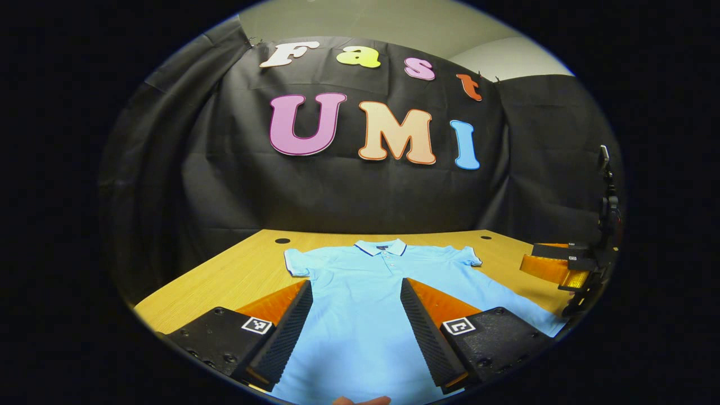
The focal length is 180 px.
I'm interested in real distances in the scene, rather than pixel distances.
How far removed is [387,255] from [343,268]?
0.141 meters

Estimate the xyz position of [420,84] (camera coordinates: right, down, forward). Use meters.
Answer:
(0.284, -0.652, 0.624)

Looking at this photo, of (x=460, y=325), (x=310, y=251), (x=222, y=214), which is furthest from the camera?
(x=222, y=214)

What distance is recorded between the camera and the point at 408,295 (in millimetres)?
121

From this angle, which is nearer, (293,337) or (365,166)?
(293,337)

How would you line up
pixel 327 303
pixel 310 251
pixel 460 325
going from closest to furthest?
pixel 460 325 → pixel 327 303 → pixel 310 251

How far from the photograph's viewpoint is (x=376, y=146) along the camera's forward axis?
64.7 cm

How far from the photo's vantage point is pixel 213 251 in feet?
1.934

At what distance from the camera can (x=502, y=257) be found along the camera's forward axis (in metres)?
0.399

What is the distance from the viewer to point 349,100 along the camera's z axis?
2.032 feet

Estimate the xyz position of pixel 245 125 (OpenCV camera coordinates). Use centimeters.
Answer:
(-48.1, -38.9, 56.9)

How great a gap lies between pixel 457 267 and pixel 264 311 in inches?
17.01

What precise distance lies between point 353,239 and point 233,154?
62.6 cm

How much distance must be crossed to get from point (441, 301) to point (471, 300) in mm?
226

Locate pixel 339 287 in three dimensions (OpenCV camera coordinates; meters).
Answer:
(-0.039, 0.174, 0.311)

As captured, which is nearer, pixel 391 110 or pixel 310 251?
pixel 310 251

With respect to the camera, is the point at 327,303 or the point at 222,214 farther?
the point at 222,214

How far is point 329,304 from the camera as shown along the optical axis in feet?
0.835

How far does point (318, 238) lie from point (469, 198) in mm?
670

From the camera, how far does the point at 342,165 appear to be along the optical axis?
2.141ft

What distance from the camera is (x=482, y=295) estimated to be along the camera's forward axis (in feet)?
0.791

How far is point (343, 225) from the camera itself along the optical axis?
68.7cm

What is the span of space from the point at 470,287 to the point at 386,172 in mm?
526
